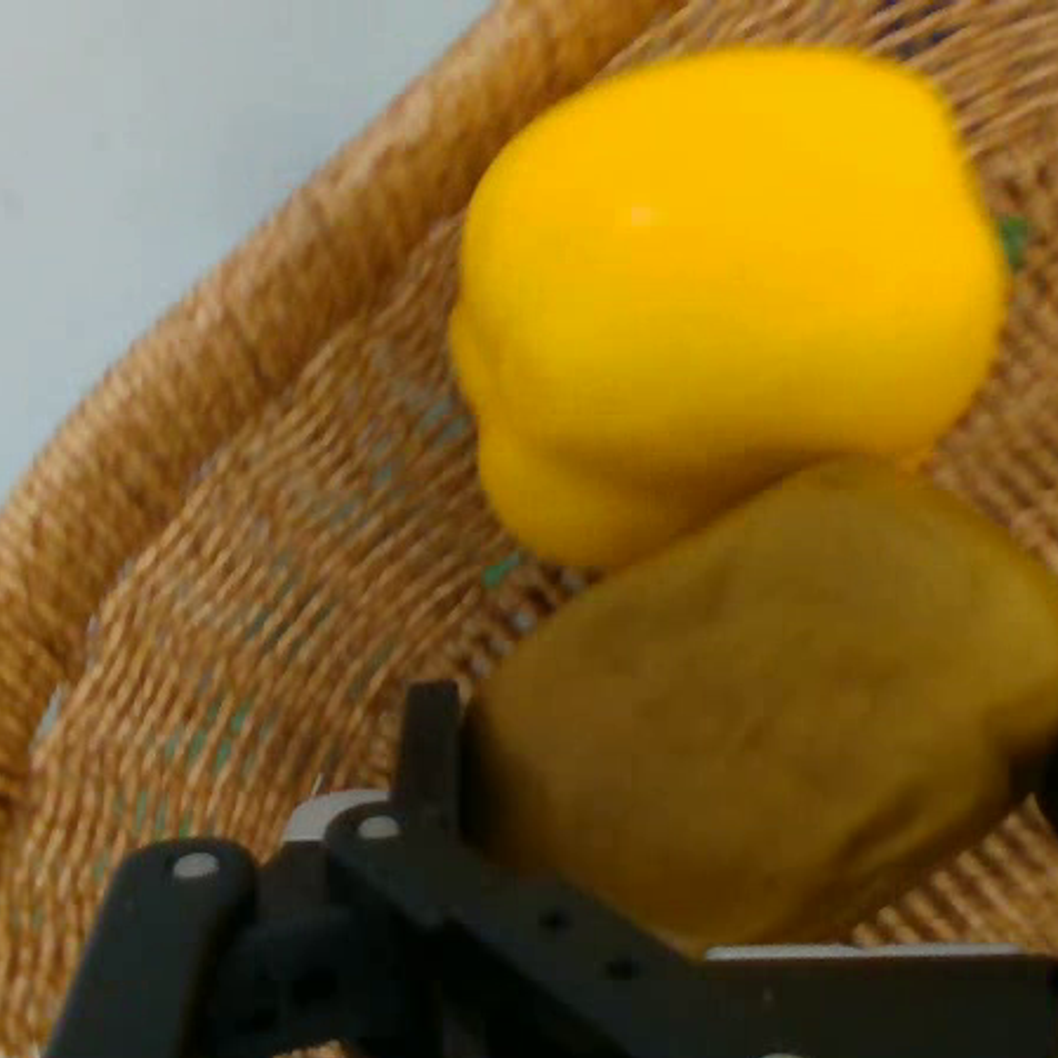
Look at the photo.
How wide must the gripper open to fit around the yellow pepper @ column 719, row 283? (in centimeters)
7

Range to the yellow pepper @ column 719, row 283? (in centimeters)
18

